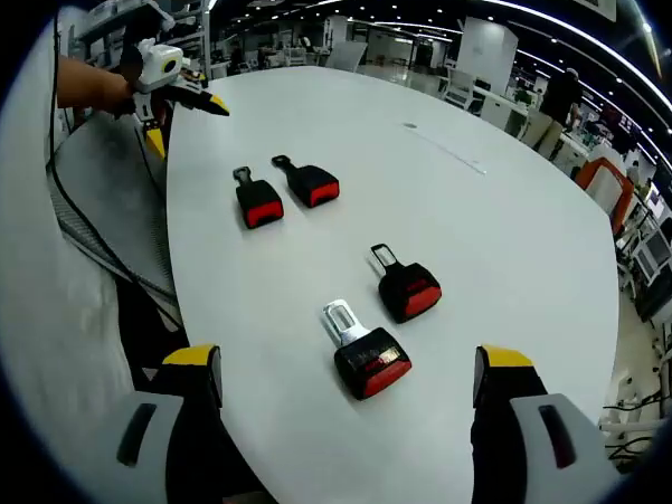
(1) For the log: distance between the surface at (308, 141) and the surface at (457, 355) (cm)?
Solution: About 45.9cm
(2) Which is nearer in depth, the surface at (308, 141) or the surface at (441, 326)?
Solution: The surface at (441, 326)
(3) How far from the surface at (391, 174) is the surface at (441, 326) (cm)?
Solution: About 28.2cm
